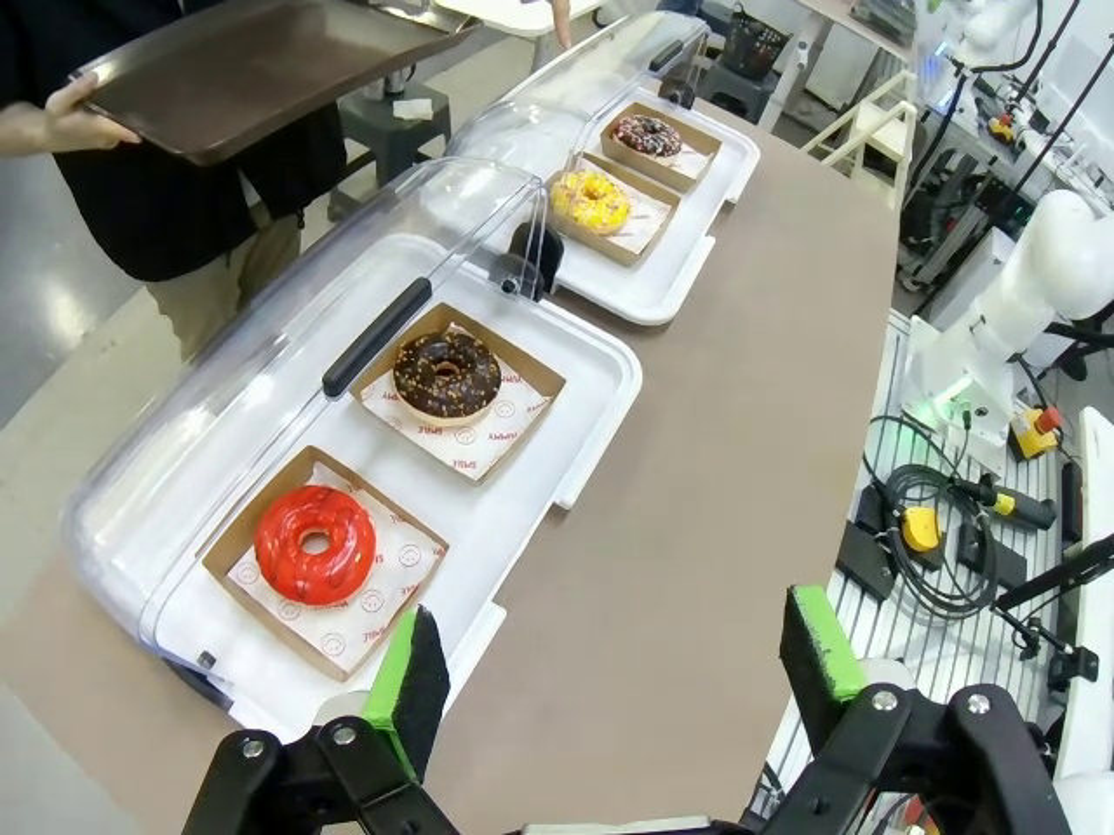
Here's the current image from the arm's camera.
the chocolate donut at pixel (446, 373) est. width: 9.2 cm
